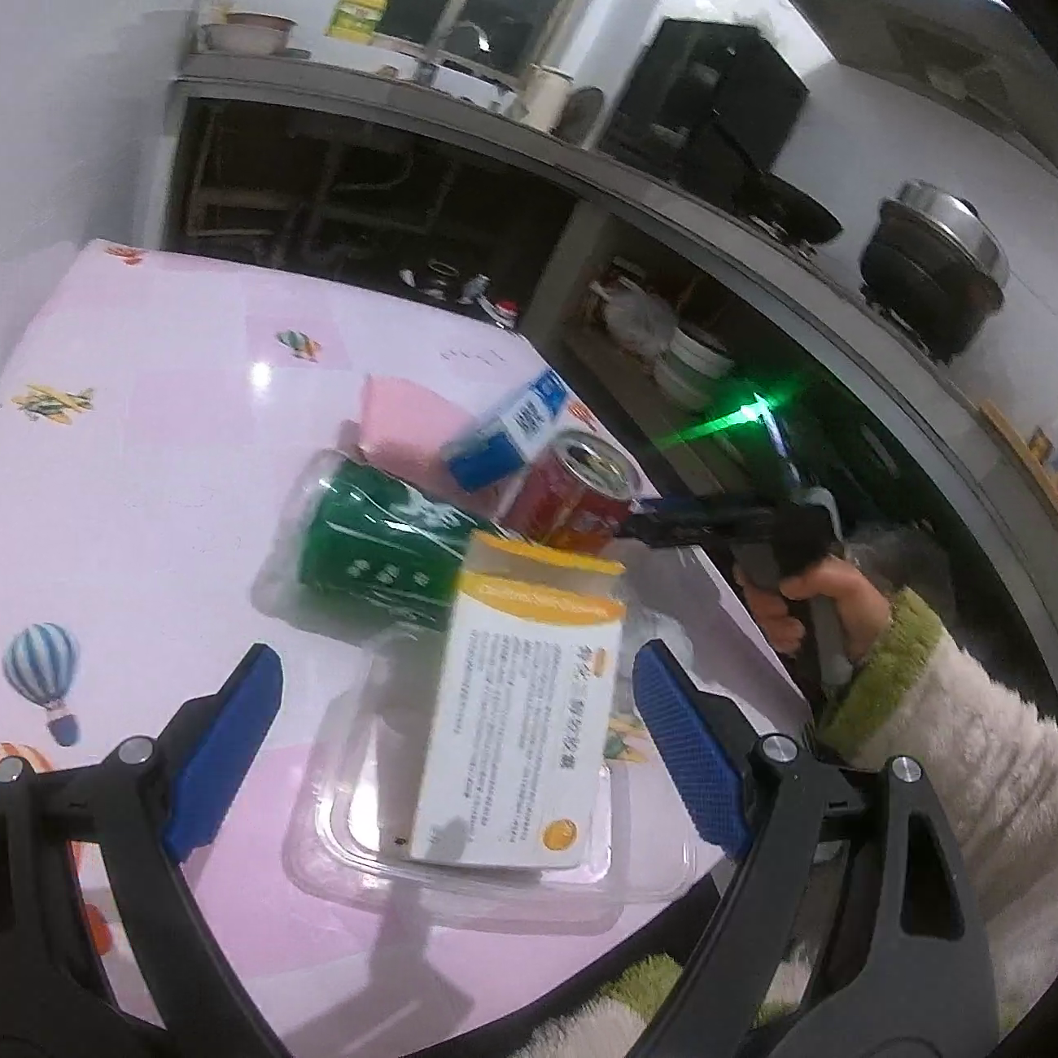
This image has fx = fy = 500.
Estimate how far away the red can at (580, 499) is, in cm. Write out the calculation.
Actual size ≈ 6.1 cm
Edge pixels: (530, 468), (621, 525)
Size in the image = sqrt((621 - 530)^2 + (525 - 468)^2) = 107 px
Distance = focal length * actual size / size in the image = 500 * 6.1 / 107 = 28.5 cm
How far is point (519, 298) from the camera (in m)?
1.311
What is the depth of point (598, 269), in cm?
107.8
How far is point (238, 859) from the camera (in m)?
0.151
